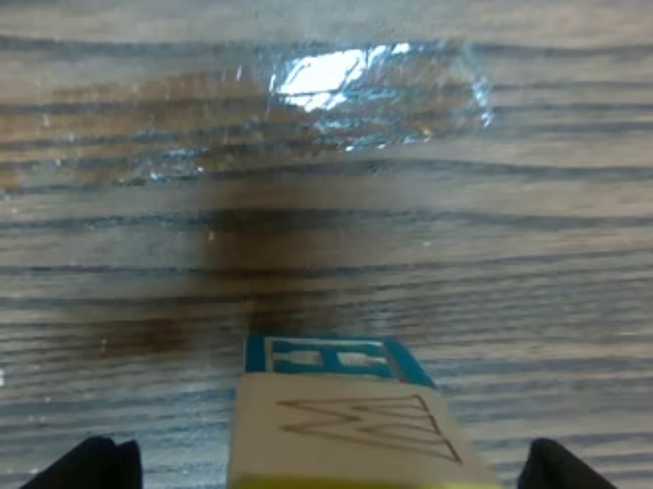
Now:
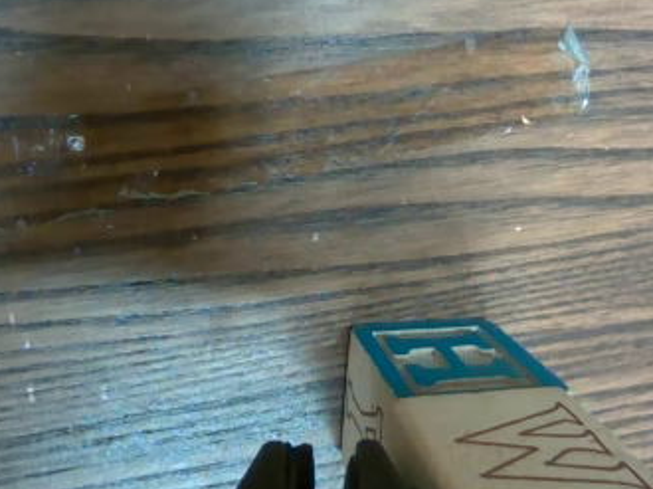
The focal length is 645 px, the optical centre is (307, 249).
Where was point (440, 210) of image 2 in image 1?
[340, 219]
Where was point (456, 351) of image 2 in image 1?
[340, 356]
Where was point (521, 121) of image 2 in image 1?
[421, 132]
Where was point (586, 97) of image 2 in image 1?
[490, 112]
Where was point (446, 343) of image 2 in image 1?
[335, 350]
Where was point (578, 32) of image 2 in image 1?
[477, 48]
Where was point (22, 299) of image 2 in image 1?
out of view
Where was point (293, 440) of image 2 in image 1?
[189, 453]
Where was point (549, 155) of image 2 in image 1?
[455, 168]
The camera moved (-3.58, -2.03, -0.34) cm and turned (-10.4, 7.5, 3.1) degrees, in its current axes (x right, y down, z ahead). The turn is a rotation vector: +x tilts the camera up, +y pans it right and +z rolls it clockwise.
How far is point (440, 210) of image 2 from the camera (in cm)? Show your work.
In image 1: (340, 219)
Lens distortion: small
With the camera's turn undone = (340, 219) rotated by (10.4, -7.5, -3.1) degrees = (250, 100)
Disparity in x = 250 - 440 = -190 px
Pixels from centre = 250 - 307 = -57 px
Depth = (focal length * move right - pixels from centre * move ahead) / disparity = (645 * (-3.58) - (-57) * (-0.34)) / (-190) = (-2309.1 - 19.38) / (-190) = -2328.48 / (-190) = 12.3 cm
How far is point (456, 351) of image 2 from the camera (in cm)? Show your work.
In image 1: (340, 356)
Lens distortion: small
With the camera's turn undone = (340, 356) rotated by (10.4, -7.5, -3.1) degrees = (258, 238)
Disparity in x = 258 - 456 = -198 px
Pixels from centre = 258 - 307 = -49 px
Depth = (focal length * move right - pixels from centre * move ahead) / disparity = (645 * (-3.58) - (-49) * (-0.34)) / (-198) = (-2309.1 - 16.66) / (-198) = -2325.76 / (-198) = 11.7 cm
